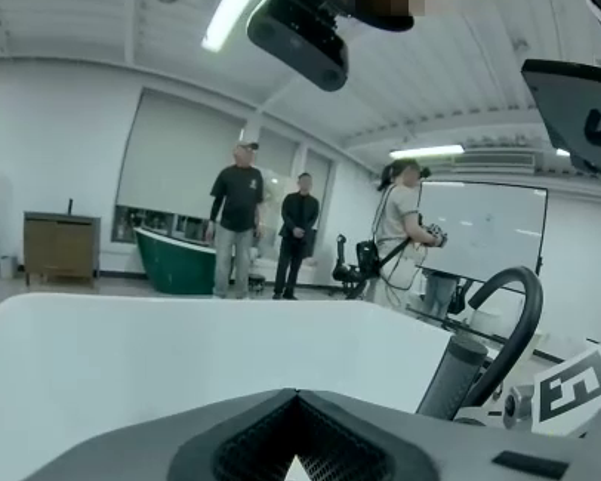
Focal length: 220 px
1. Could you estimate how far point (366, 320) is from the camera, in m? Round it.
1.1 metres.
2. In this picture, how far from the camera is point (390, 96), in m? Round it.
2.6 metres.
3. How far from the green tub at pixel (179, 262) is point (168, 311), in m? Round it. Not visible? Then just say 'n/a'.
1.9 metres.
